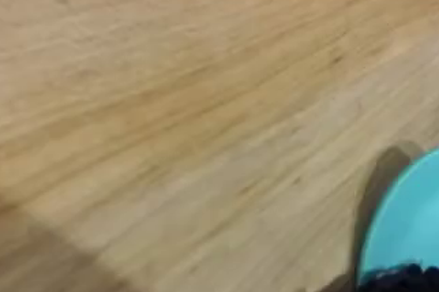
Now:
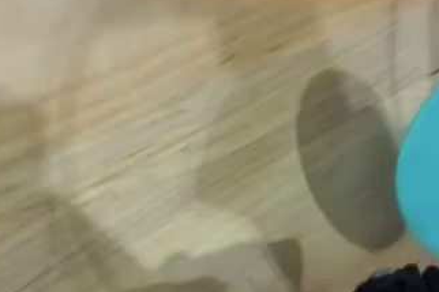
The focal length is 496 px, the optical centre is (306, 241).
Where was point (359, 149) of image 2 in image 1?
hidden
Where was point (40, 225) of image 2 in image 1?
out of view
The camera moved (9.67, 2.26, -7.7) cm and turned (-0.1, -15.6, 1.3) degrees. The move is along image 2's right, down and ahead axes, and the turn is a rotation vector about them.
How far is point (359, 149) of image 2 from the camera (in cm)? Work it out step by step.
In image 1: hidden, so can't triangulate
Depth ~ 30.3 cm
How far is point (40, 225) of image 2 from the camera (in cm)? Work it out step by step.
In image 1: out of view, so can't triangulate
Depth ~ 19.3 cm
